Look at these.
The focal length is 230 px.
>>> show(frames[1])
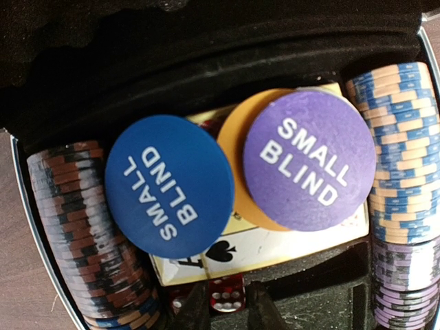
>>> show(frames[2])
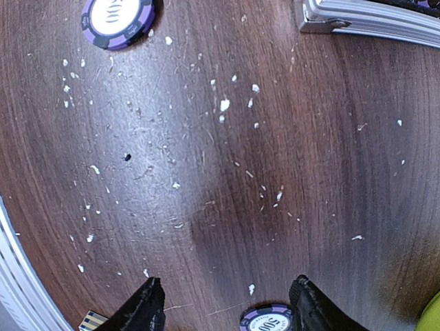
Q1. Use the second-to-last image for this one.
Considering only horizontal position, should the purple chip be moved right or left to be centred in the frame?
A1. left

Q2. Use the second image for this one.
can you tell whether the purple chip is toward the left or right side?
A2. left

